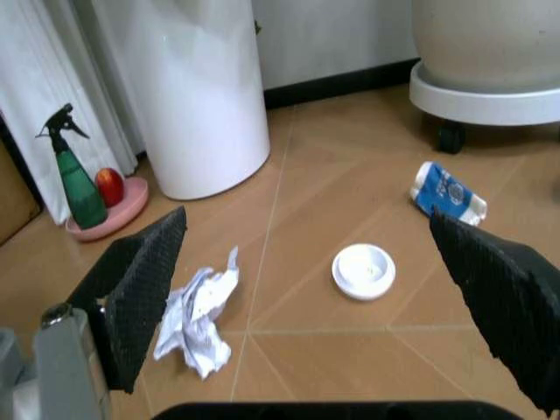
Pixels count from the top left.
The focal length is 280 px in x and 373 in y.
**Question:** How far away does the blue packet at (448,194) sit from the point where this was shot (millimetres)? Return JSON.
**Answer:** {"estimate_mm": 498}

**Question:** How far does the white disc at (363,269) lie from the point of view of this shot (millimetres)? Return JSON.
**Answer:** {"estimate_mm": 465}

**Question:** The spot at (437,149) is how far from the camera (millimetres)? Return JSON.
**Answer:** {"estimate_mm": 687}

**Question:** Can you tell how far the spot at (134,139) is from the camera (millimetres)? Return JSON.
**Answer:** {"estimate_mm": 1026}

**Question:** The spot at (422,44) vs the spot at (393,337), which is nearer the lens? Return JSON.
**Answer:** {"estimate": "spot at (393,337)"}

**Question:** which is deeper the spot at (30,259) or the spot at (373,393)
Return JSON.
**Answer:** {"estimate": "spot at (30,259)"}

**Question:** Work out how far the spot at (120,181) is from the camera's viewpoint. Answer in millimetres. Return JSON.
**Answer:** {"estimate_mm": 831}

